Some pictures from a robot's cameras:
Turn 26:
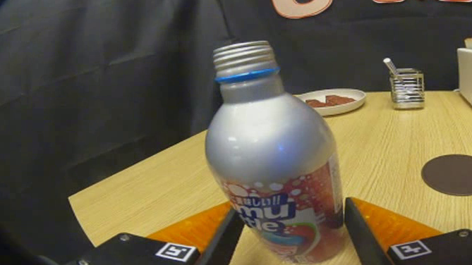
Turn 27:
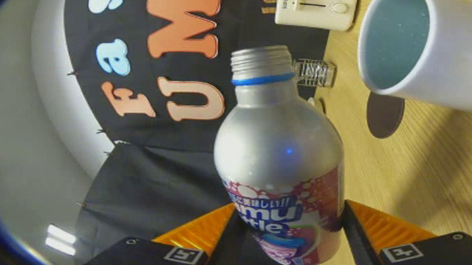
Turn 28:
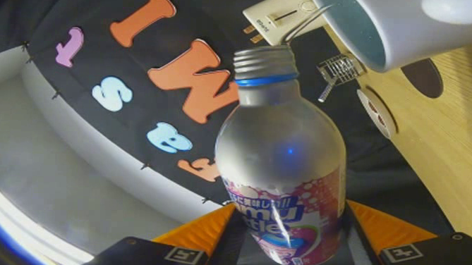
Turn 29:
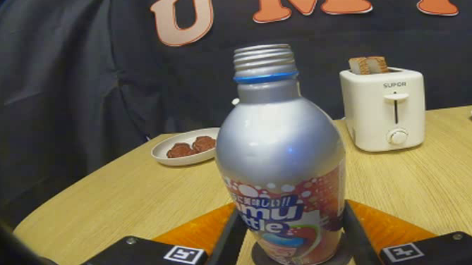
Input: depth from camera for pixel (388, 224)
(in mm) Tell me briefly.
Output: The distance between the lens and pixel (388, 224) is 90mm.
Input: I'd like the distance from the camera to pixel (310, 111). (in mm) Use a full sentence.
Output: Relative to the camera, pixel (310, 111) sits at a depth of 100mm.
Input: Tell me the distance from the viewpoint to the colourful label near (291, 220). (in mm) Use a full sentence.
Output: The z-distance from the camera to the colourful label near (291, 220) is 104mm.
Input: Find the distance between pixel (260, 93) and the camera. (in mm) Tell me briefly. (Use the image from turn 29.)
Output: Pixel (260, 93) sits 99mm from the camera.
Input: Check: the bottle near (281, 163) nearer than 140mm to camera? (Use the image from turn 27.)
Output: Yes.
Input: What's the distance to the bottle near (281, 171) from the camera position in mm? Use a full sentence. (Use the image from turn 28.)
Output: Looking through the camera, the bottle near (281, 171) is about 92mm away.
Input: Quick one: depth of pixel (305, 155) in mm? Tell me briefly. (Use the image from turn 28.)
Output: Looking through the camera, pixel (305, 155) is about 92mm away.
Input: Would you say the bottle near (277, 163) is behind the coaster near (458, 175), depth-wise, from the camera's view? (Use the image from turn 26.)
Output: No.
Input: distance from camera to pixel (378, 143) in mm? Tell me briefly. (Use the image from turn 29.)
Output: Pixel (378, 143) lies at roughly 309mm from the camera.
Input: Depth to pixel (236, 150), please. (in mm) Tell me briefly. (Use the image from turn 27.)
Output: The camera depth at pixel (236, 150) is 100mm.
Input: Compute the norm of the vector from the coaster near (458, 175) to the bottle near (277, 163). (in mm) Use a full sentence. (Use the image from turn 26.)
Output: The straight-line distance between the coaster near (458, 175) and the bottle near (277, 163) is 230mm.
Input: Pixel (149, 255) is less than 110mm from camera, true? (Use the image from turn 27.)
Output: Yes.
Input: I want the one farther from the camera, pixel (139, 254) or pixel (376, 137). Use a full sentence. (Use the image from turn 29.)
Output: Of pixel (139, 254) and pixel (376, 137), the one sitting further away is pixel (376, 137).
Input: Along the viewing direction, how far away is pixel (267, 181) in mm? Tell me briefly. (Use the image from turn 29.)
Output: The camera is separated from pixel (267, 181) by 95mm.
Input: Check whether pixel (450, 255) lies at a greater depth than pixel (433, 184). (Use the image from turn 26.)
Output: No.
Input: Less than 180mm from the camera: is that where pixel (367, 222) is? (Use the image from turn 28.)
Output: Yes.
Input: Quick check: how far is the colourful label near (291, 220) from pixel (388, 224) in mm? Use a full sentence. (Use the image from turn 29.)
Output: The distance separating the colourful label near (291, 220) and pixel (388, 224) is roughly 52mm.
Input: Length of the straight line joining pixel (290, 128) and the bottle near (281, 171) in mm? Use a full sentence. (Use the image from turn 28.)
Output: Measured point to point, pixel (290, 128) and the bottle near (281, 171) are 21mm apart.
